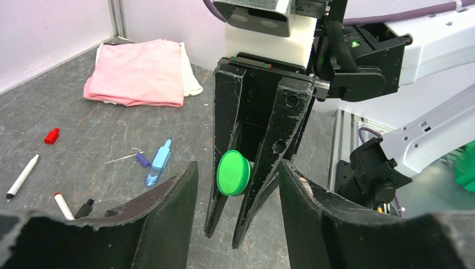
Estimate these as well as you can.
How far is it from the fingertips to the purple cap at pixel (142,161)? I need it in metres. 0.354
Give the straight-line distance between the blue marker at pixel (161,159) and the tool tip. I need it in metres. 0.341
